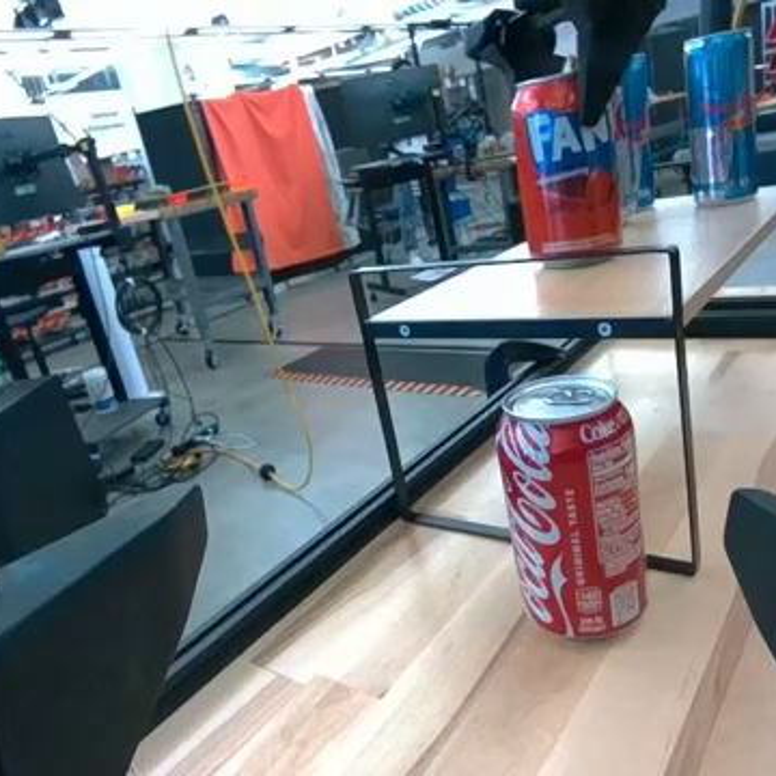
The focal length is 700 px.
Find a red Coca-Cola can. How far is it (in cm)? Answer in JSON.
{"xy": [567, 455], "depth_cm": 30.9}
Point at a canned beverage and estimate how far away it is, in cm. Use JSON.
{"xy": [723, 128], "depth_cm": 57.4}
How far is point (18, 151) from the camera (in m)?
2.865
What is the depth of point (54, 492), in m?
2.396
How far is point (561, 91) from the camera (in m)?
0.449
